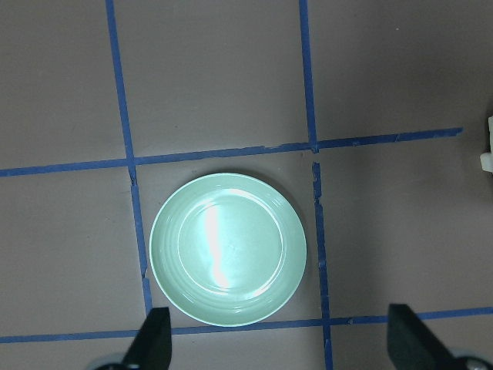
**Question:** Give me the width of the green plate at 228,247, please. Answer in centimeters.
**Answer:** 20.4

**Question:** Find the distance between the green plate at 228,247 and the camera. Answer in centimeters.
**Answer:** 47.9

